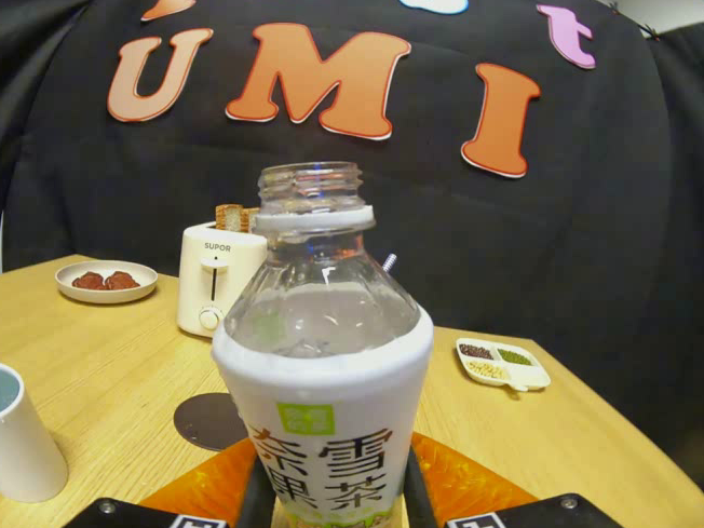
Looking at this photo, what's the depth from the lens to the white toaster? ~407mm
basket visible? no
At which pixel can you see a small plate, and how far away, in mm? (106, 282), 471mm
